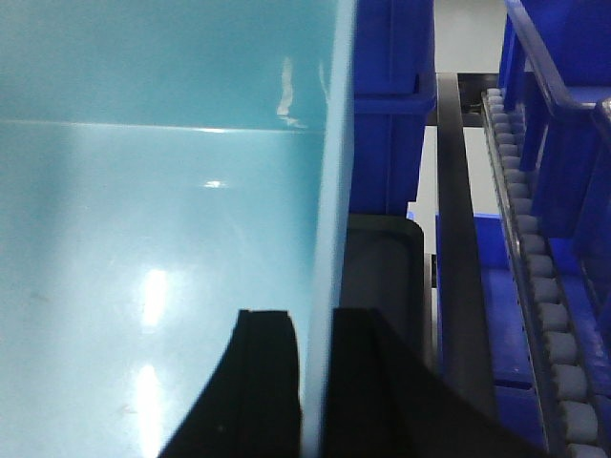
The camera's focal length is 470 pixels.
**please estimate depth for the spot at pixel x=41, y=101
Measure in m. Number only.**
0.242

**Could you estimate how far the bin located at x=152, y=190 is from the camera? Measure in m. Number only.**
0.225

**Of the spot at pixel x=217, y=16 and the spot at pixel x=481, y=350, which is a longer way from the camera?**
spot at pixel x=481, y=350

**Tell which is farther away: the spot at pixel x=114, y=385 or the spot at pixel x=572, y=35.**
spot at pixel x=572, y=35

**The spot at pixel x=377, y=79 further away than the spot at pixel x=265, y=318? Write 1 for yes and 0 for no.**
1

